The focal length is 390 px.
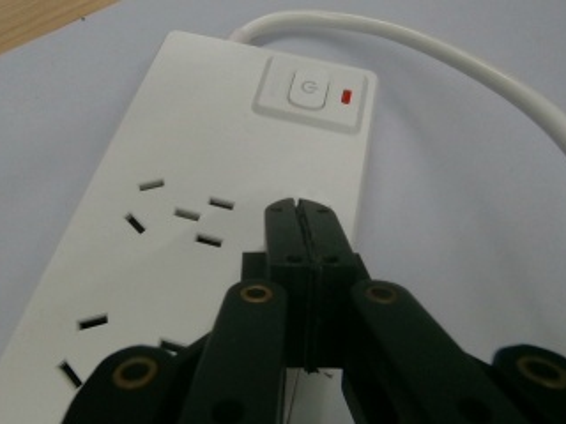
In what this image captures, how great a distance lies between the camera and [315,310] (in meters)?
0.079

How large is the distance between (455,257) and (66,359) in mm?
131

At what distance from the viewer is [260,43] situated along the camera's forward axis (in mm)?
183

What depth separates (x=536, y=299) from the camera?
141mm

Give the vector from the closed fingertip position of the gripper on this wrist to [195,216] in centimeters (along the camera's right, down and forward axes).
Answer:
(-2.8, -0.6, 0.2)

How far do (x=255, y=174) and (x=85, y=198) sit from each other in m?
0.054

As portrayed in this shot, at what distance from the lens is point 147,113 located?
13.0 centimetres

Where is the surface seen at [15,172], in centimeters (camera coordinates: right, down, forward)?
(-10.6, -1.6, 14.4)

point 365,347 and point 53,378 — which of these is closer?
point 365,347

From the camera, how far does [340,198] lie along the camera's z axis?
12.3 cm

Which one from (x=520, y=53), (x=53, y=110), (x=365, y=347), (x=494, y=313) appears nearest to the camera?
(x=365, y=347)

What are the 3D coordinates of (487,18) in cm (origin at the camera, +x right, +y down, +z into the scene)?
(10.5, -10.0, 20.4)

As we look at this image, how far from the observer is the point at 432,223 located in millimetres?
150

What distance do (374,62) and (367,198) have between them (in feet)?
0.240

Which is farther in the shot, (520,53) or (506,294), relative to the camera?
(520,53)

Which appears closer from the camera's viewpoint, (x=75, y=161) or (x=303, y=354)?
(x=303, y=354)

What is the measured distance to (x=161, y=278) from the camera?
0.350ft

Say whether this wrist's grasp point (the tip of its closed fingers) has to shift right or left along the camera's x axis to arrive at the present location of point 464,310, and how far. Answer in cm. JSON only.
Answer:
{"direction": "right", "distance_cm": 6.1}

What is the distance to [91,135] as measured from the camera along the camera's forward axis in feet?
0.505

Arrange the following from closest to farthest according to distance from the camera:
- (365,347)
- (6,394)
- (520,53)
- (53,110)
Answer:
1. (365,347)
2. (6,394)
3. (53,110)
4. (520,53)

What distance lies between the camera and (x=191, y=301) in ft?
0.343

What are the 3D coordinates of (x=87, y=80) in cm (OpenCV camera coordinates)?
(-8.8, -5.9, 16.6)

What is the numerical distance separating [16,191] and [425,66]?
18.6 centimetres

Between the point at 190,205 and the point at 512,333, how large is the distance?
0.116m

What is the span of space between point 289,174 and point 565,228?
11.2cm

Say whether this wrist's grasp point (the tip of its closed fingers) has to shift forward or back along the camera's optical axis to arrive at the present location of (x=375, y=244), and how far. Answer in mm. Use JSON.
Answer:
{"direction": "forward", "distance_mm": 30}

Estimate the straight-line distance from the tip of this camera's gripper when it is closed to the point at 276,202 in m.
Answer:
0.012
